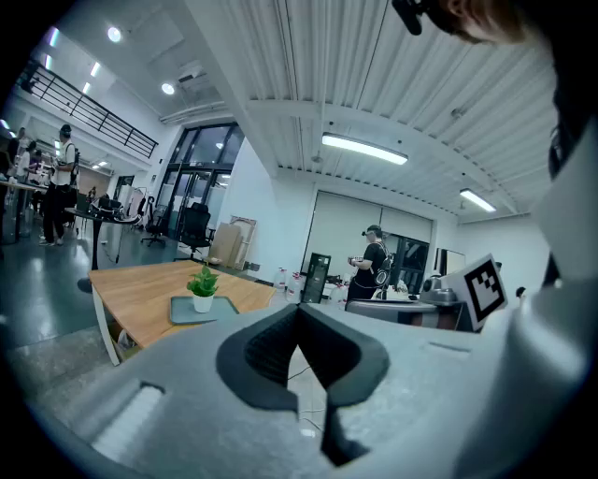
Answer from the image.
1. i need the depth for the potted plant seen at (x=201, y=287)
Use a full sentence.
The estimated depth of the potted plant seen at (x=201, y=287) from the camera is 0.57 meters.
2. In this picture, how far from the camera is the spot at (x=409, y=250)? Use a full sentence.
Looking through the camera, the spot at (x=409, y=250) is about 3.48 meters away.
3. Can you tell me whether the spot at (x=342, y=194) or the spot at (x=386, y=119) is closer to the camera? Use a full sentence.
Looking at the spot at (x=342, y=194) and the spot at (x=386, y=119), what sits nearer the lens is the spot at (x=386, y=119).
4. I'm trying to figure out if the spot at (x=420, y=267) or the spot at (x=388, y=166) is closer to the camera. Which? Use a full sentence.
The spot at (x=420, y=267) and the spot at (x=388, y=166) differ in depth, and the closer of them is the spot at (x=388, y=166).
5. Work out how far the spot at (x=409, y=250) is from the potted plant seen at (x=201, y=287). Use a full sentence.
As the crow flies, the spot at (x=409, y=250) to the potted plant seen at (x=201, y=287) is 4.68 meters.
